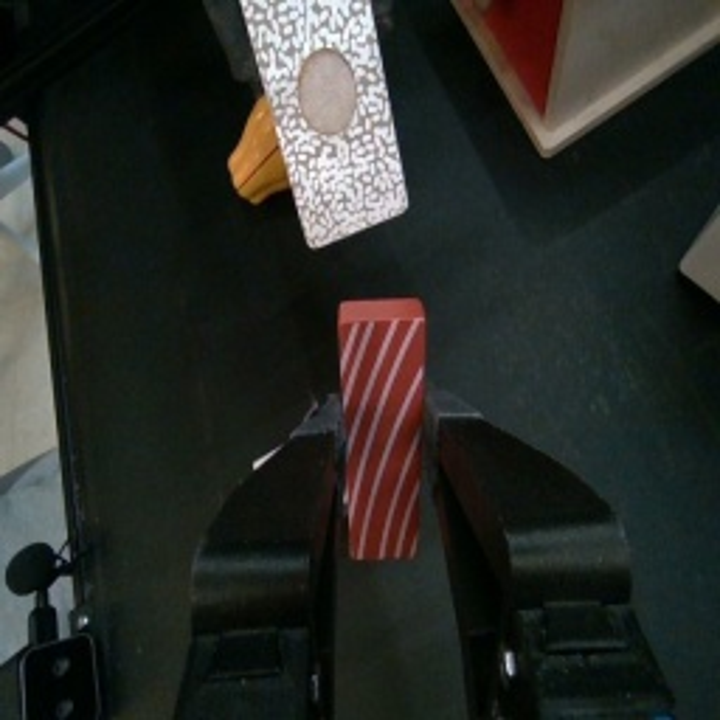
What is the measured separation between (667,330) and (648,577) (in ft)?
0.38

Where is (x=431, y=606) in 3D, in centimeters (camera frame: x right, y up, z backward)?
(4.3, -11.0, -26.3)

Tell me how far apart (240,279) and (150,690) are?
232mm

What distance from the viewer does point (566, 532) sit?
2.85 inches

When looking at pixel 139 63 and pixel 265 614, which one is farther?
pixel 139 63

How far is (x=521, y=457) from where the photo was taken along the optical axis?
3.67 inches

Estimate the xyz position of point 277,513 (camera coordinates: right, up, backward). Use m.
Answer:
(-0.015, -0.021, -0.083)

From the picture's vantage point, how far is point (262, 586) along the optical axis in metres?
0.07

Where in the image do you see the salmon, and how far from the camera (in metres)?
(381, 369), 0.121 metres

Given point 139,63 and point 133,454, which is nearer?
point 133,454

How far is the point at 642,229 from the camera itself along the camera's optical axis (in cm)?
29.6

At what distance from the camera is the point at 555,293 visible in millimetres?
298

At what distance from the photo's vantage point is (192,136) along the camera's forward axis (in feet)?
1.42

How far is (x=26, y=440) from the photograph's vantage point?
0.36 m

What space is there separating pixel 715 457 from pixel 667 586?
0.205 ft

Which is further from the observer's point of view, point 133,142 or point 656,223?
point 133,142

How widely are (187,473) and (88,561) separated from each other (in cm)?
9.0

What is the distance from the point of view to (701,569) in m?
0.23
